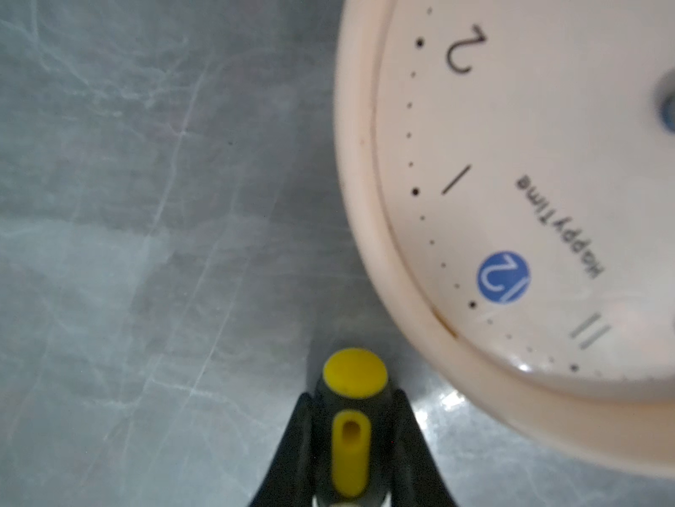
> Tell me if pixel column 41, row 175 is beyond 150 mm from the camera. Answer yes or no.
no
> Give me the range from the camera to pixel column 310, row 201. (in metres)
0.087 m or so.
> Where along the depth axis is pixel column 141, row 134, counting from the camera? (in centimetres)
It's about 8.8 cm away.
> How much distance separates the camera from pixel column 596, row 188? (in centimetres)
Somewhere near 5.3 cm.
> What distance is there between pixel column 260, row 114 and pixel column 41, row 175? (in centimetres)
approx 7.5 cm
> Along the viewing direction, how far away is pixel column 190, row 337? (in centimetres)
It's about 10.1 cm away.
